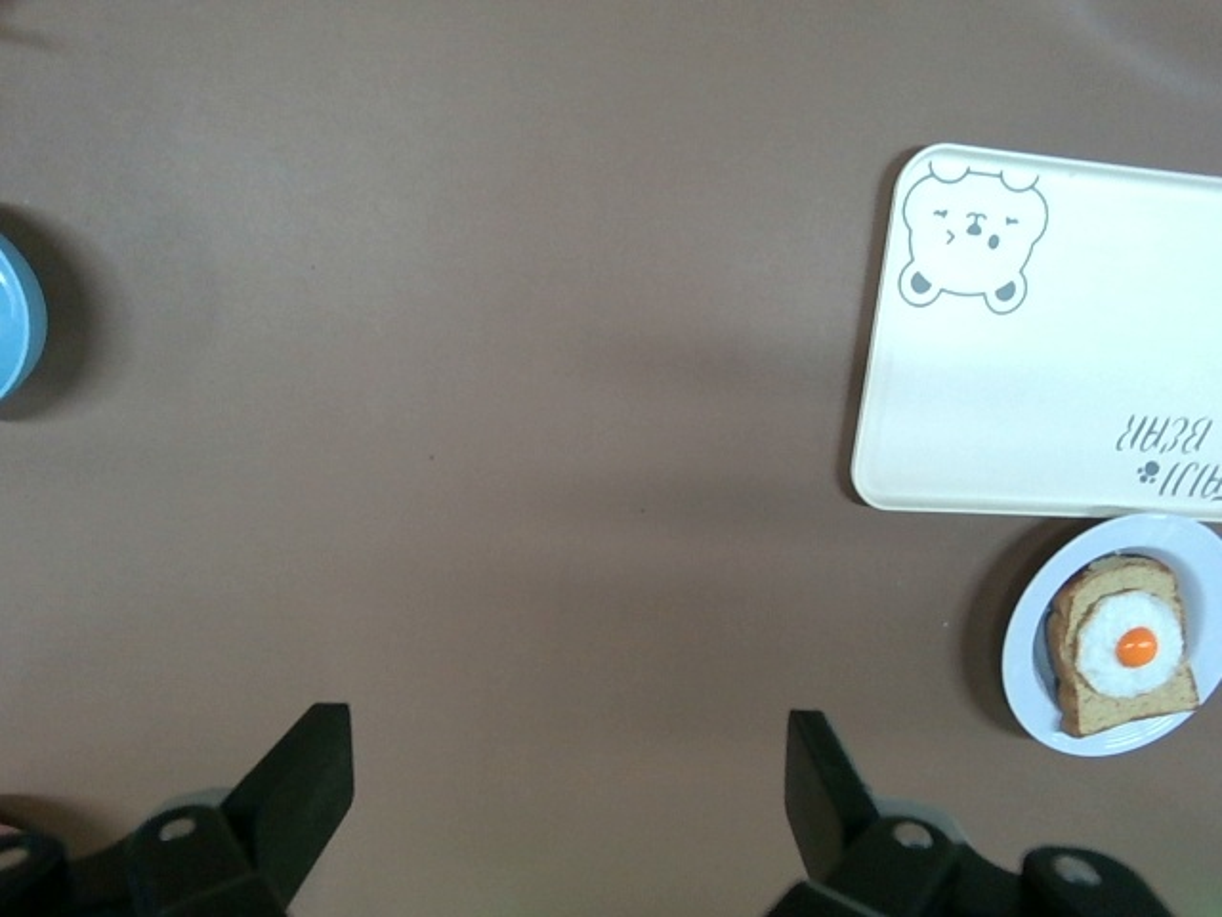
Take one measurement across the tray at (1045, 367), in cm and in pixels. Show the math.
True span ~ 27.3 cm
Opposite edges: (1035, 514), (1048, 157)
Span in pixels = sqrt((1048 - 1035)**2 + (514 - 157)**2) = 357 px
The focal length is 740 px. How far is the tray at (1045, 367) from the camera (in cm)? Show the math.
Distance = focal length * true span / span in pixels = 740 * 27.3 / 357 = 56.6 cm
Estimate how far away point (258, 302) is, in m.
0.482
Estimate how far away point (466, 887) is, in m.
0.608
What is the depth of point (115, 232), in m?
0.460
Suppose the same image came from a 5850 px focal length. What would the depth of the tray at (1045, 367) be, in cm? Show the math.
Distance = focal length * true span / span in pixels = 5850 * 27.3 / 357 = 447.4 cm
